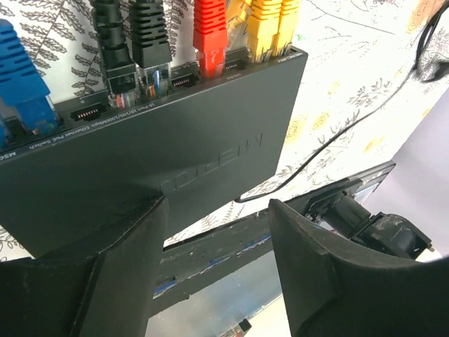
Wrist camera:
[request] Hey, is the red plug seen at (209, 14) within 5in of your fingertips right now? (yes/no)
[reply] yes
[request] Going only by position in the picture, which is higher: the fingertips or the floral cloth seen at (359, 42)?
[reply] the floral cloth seen at (359, 42)
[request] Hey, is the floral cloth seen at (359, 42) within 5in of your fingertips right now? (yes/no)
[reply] no
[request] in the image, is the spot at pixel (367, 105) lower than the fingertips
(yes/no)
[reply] no
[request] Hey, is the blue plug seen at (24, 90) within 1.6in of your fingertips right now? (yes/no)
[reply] no
